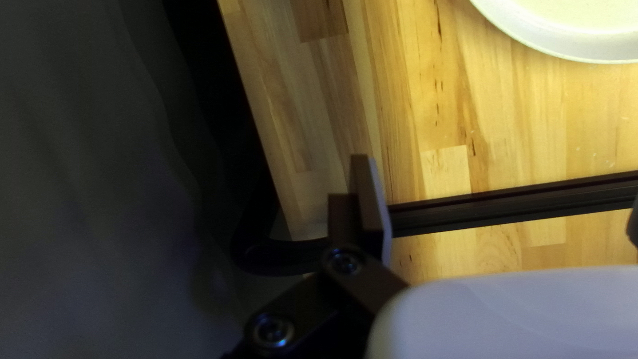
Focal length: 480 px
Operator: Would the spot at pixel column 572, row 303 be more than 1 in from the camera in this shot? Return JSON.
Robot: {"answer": true}
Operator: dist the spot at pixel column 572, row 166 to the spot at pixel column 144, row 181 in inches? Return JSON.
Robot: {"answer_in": 13.2}
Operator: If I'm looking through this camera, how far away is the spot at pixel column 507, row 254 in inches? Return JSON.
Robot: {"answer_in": 15.8}
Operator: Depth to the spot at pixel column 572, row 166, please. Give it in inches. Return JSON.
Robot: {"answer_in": 14.1}
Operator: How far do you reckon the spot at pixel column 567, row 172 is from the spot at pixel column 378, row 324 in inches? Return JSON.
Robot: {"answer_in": 13.2}
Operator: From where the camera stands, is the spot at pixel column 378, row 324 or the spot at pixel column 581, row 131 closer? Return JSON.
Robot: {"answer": "spot at pixel column 378, row 324"}
